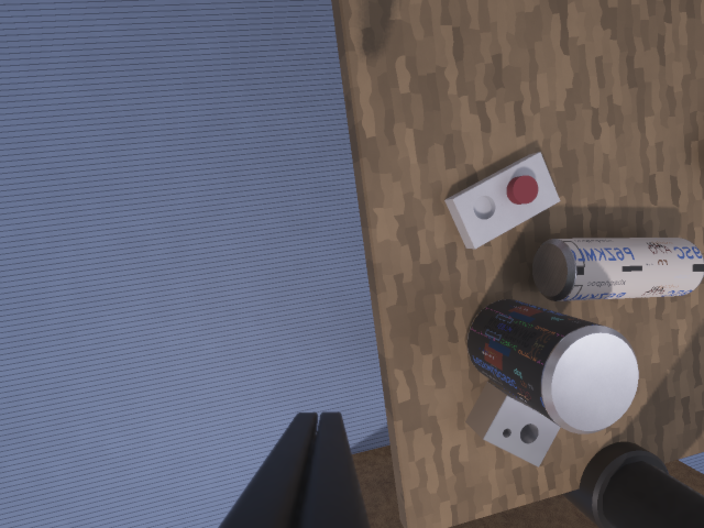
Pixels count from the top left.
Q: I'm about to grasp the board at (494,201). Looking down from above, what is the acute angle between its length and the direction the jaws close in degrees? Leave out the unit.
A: 26
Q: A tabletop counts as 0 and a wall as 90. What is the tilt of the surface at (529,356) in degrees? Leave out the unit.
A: 90
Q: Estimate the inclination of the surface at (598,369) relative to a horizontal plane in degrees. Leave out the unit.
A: 0
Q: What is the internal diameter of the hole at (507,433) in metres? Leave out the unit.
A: 0.008
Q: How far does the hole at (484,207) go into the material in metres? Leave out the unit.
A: 0.007
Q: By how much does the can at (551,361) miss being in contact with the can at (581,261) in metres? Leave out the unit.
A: 0.011
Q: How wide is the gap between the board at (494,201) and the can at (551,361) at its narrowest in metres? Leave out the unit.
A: 0.054
